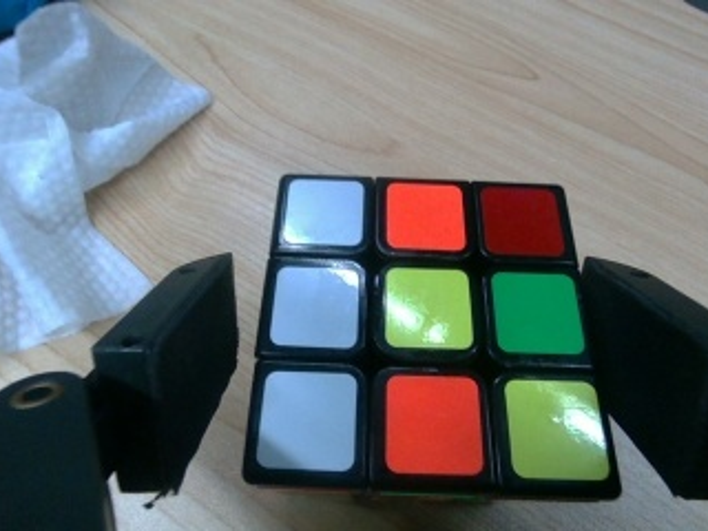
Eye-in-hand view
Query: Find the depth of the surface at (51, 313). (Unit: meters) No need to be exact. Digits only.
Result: 0.14
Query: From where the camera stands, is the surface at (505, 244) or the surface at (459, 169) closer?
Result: surface at (505, 244)
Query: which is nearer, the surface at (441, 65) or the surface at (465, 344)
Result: surface at (465, 344)
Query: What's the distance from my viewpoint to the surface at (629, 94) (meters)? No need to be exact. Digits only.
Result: 0.18
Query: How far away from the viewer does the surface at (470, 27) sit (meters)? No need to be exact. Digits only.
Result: 0.20
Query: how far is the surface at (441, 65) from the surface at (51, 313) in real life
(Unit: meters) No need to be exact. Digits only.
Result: 0.16
